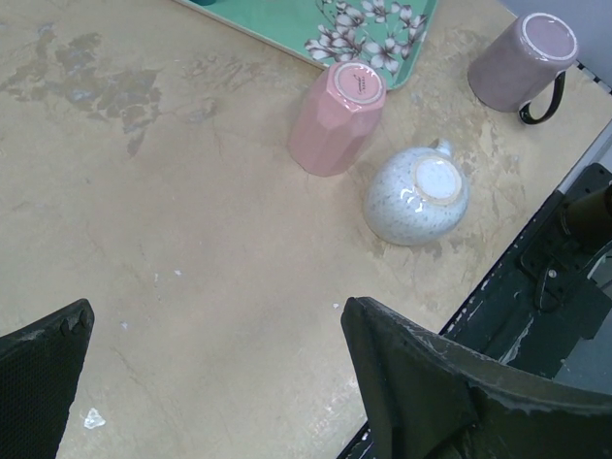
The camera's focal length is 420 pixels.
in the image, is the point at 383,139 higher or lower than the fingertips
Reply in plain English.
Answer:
In the image, the point at 383,139 appears higher than the fingertips.
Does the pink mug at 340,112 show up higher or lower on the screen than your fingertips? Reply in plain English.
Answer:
The pink mug at 340,112 is higher in the frame.
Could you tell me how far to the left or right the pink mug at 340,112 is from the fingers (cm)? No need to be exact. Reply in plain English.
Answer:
Measured left/right from the fingertips, the pink mug at 340,112 sits 9 centimetres to the right.
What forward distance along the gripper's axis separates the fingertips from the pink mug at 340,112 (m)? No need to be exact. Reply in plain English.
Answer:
The gripper's remaining advance to be level with the pink mug at 340,112 is 0.26 metres.
